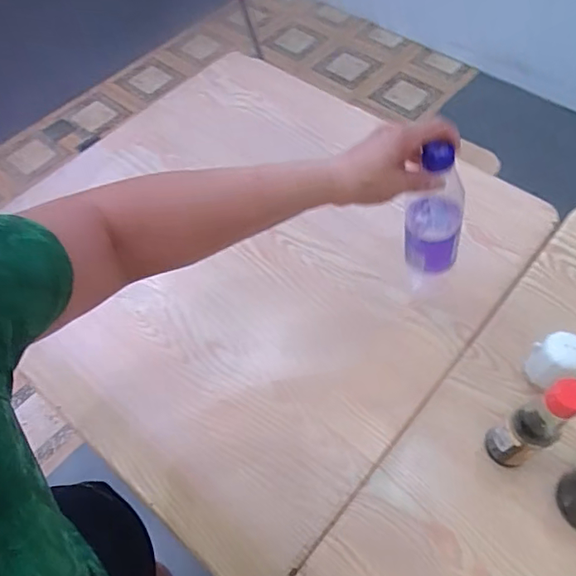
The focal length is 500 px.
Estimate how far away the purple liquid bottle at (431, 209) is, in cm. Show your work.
Opposite edges: (442, 141), (428, 276)
Actual size ≈ 14.9 cm
Size in the image = √((442 - 428)² + (276 - 141)²) = 136 px
Distance = focal length × actual size / size in the image = 500 × 14.9 / 136 = 54.8 cm
